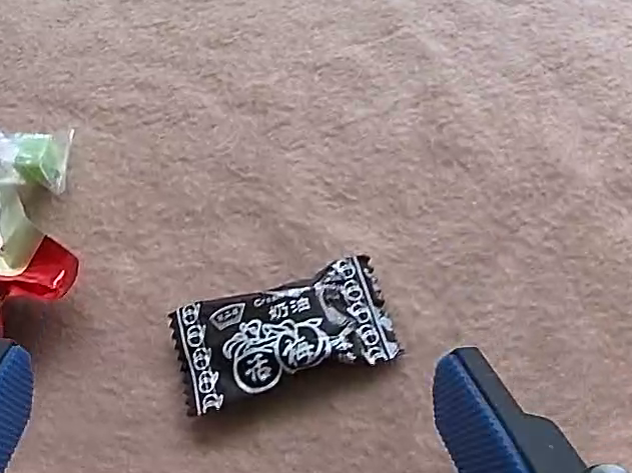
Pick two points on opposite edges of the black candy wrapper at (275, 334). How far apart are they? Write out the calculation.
True span: about 5.0 cm
Edge pixels: (180, 362), (383, 303)
Span in pixels = sqrt((383 - 180)^2 + (362 - 303)^2) = 211 px
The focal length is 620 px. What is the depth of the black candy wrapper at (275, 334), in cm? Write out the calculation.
Depth = focal length * true span / span in pixels = 620 * 5.0 / 211 = 14.7 cm
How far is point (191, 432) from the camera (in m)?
0.135
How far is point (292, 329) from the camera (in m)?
0.134
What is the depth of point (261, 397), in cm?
13.6
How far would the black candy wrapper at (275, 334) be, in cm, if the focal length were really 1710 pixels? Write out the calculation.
Depth = focal length * true span / span in pixels = 1710 * 5.0 / 211 = 40.5 cm
